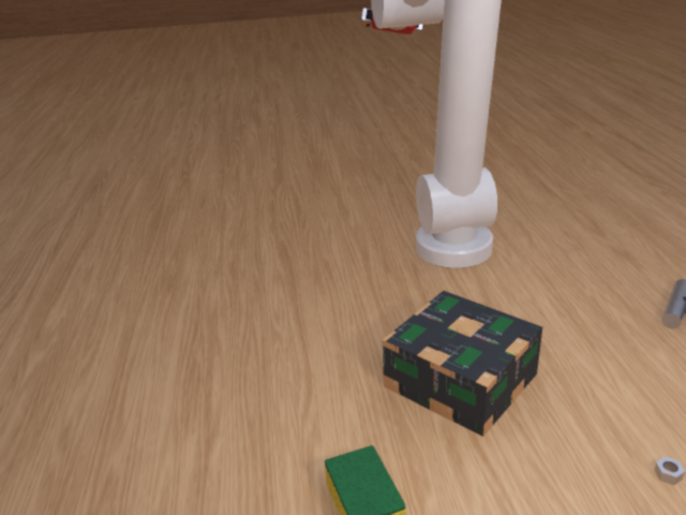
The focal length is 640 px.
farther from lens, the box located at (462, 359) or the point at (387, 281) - The point at (387, 281)
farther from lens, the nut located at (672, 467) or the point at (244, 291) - The point at (244, 291)
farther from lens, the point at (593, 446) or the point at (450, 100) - The point at (450, 100)
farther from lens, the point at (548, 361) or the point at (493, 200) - The point at (493, 200)
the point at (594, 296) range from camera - 105.0 cm
